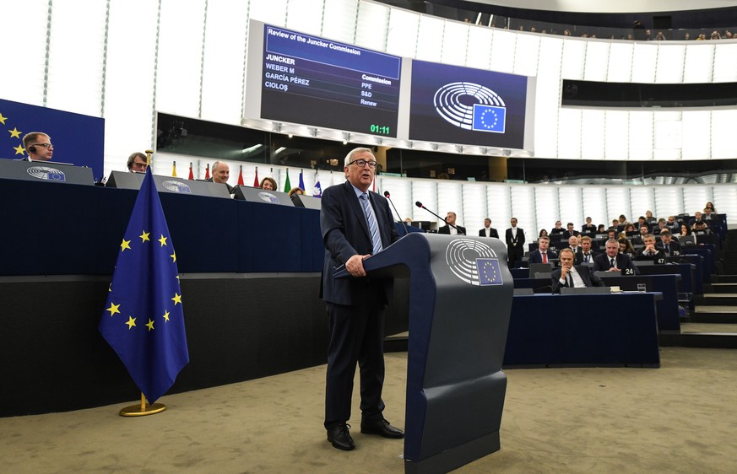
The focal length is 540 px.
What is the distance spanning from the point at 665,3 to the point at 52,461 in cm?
2200

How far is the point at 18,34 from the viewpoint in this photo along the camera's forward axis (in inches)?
342

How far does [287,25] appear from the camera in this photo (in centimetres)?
1208

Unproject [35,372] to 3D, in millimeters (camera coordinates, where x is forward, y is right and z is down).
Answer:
(3043, -1896, 771)

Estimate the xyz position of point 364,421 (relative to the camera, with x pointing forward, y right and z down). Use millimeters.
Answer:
(2621, -21, 904)

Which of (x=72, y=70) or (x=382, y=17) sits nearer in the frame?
(x=72, y=70)

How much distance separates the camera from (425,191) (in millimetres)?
14641

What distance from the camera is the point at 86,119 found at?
6191 mm

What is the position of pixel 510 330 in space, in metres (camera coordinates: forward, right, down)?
(4.75, 1.26, 0.83)

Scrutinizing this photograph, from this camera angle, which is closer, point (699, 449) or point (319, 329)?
point (699, 449)

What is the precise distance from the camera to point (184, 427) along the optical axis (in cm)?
281

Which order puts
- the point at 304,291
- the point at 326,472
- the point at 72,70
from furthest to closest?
the point at 72,70 → the point at 304,291 → the point at 326,472

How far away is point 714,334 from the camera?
566 centimetres

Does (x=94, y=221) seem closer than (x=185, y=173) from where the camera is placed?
Yes

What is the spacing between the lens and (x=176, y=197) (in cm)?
374

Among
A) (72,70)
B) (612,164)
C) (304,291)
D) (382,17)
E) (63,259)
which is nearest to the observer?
(63,259)

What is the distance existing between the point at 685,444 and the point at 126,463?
8.08 feet

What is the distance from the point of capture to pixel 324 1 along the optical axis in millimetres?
12531

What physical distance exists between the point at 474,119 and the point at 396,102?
7.53 feet

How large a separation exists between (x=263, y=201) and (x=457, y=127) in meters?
9.44

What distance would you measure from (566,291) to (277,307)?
100 inches

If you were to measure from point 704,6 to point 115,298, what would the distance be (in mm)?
21883

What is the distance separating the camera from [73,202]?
326cm
